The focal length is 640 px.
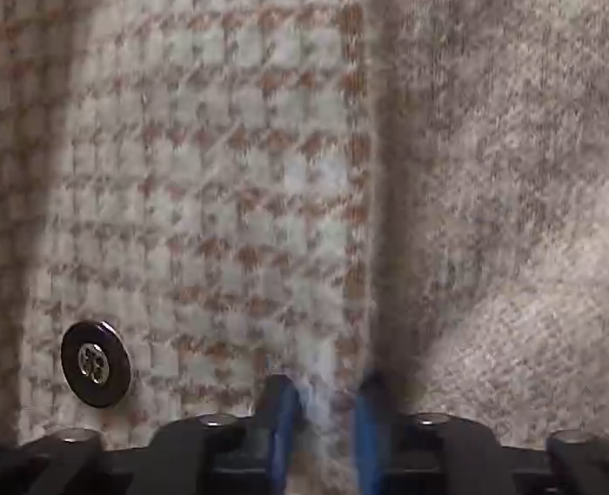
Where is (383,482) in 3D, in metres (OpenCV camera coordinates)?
(0.011, 0.033, 0.089)

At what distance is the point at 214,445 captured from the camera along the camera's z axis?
91mm

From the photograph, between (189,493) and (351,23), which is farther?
(351,23)

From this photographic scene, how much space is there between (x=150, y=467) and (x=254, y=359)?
5.7 centimetres

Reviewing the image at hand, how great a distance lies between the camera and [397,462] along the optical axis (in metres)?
0.089

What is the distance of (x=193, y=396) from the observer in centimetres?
15.0

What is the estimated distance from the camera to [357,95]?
0.397 ft

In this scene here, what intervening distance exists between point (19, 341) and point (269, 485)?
0.121 meters

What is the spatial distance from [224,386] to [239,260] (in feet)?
0.098

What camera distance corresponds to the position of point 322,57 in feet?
0.403

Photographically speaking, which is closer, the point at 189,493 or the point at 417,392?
the point at 189,493

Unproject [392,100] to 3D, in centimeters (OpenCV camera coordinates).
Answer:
(1.7, -2.8, 12.3)

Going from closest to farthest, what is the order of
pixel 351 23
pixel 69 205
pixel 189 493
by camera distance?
1. pixel 189 493
2. pixel 351 23
3. pixel 69 205

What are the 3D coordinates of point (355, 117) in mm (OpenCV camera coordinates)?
(10, -24, 122)

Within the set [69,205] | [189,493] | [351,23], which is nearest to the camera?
[189,493]

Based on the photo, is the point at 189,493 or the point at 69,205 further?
the point at 69,205

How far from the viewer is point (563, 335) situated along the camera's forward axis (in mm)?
116

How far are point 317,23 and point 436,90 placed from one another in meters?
0.026

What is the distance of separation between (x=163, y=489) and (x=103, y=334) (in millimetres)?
87

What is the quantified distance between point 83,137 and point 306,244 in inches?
2.86

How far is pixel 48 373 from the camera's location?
17.5 cm

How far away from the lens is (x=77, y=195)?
0.535 feet

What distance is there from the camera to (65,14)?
0.161m
